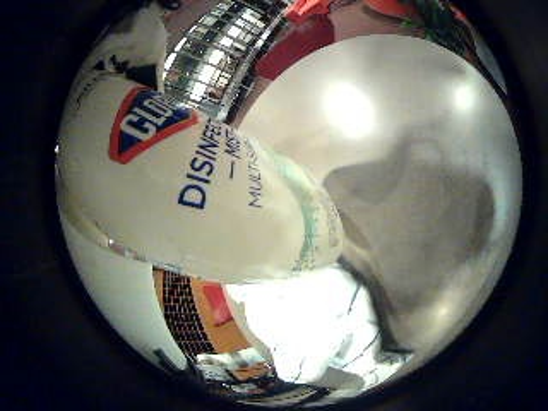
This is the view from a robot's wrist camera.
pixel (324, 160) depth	169 millimeters
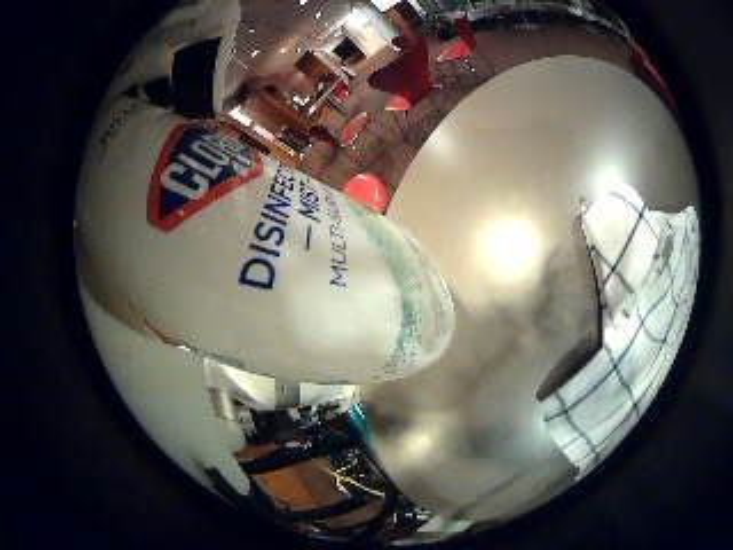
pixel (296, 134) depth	3507 millimeters
